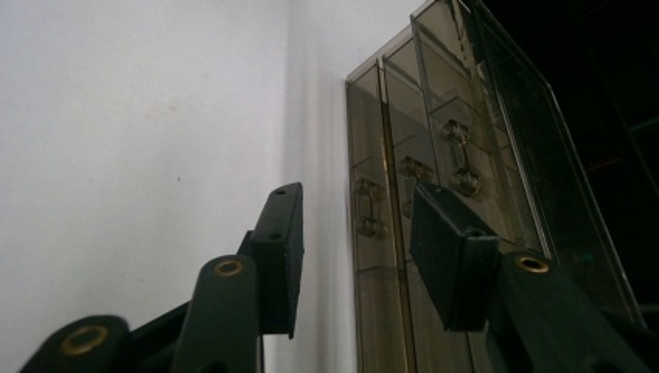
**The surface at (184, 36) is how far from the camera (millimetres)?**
184

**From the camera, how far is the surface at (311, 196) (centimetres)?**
20.3

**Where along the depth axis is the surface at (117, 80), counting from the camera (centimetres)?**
15.2

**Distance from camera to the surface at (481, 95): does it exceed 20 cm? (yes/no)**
No

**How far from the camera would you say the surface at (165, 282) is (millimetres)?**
136

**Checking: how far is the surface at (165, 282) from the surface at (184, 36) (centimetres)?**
13.1

